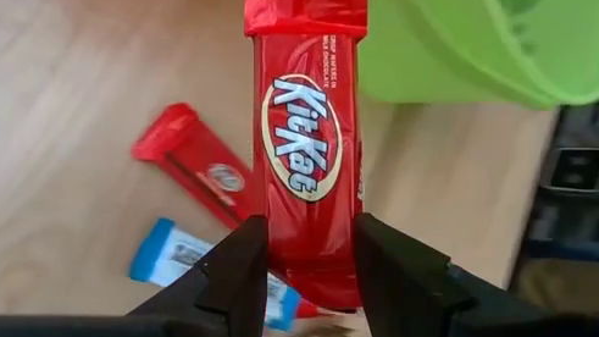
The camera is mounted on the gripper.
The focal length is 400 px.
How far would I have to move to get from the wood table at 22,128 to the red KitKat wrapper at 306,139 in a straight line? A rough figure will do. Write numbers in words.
six inches
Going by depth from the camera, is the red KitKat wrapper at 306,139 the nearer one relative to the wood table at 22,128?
yes
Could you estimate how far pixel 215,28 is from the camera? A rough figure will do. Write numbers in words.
nine inches
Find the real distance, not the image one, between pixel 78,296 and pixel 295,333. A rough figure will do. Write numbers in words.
five inches
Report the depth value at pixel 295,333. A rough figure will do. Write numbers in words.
nine inches
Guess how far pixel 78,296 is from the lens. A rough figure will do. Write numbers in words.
seven inches
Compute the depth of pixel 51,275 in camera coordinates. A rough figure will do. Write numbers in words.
seven inches
